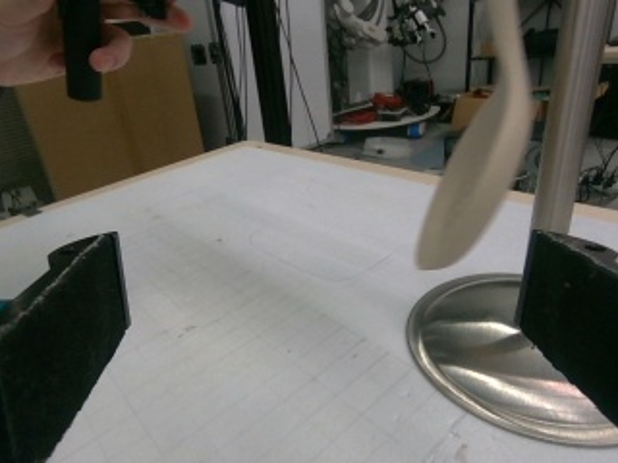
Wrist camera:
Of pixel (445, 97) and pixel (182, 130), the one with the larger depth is pixel (445, 97).
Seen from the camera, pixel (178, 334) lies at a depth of 0.3 m.
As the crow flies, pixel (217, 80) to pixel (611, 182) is 1.9 m.
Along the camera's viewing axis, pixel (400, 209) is 0.5 m out.
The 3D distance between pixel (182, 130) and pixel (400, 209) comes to 1.8 m.
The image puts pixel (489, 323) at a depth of 0.3 m.
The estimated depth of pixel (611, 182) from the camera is 1.8 m.
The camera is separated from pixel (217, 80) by 2.3 m.
